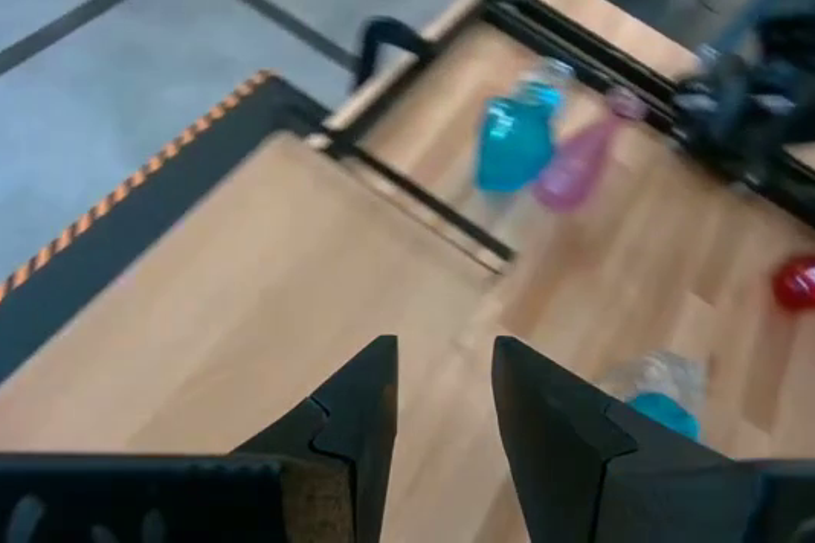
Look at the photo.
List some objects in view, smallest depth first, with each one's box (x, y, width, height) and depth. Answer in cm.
1. clear plastic bottle: [597, 351, 108, 90], 45.5 cm
2. blue plastic bottle: [476, 59, 96, 133], 49.0 cm
3. pink plastic bottle: [534, 87, 113, 125], 53.1 cm

